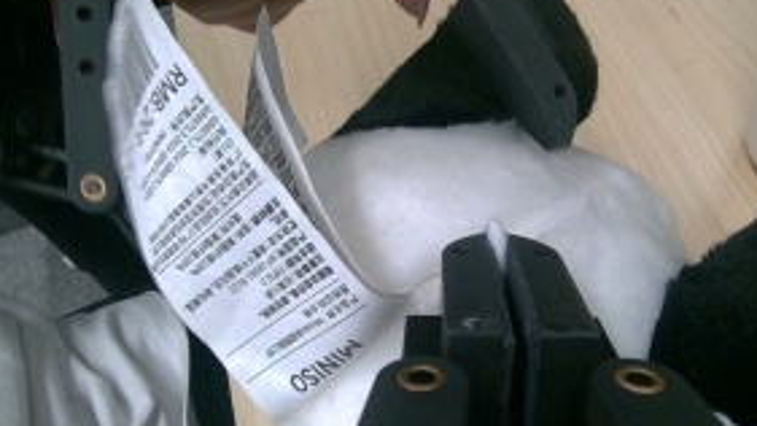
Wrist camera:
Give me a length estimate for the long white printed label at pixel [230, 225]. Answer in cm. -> 7.8 cm
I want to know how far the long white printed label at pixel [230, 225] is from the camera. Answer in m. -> 0.119 m
